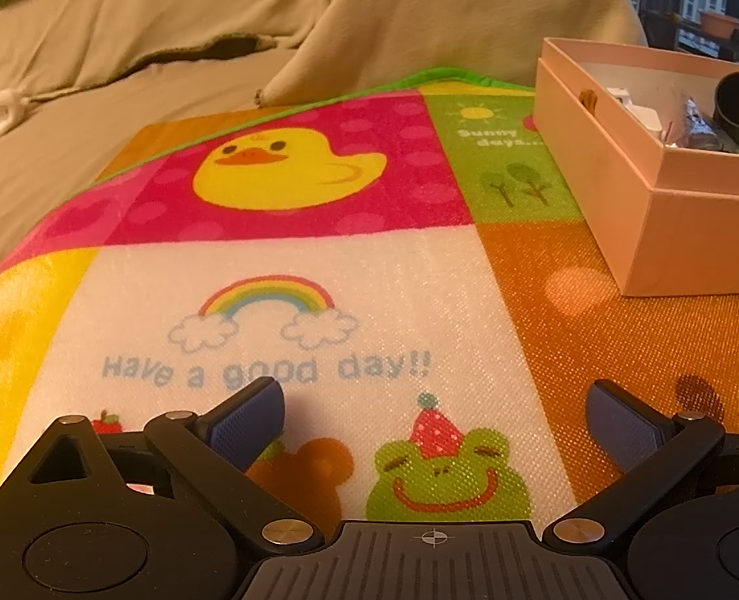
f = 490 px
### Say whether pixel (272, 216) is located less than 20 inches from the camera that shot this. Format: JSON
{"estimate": true}

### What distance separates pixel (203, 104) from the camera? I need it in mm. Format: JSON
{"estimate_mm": 623}

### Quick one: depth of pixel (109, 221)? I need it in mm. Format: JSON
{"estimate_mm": 257}

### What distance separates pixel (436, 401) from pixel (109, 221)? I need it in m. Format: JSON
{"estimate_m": 0.215}

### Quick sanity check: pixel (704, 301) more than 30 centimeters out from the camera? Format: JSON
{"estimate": false}

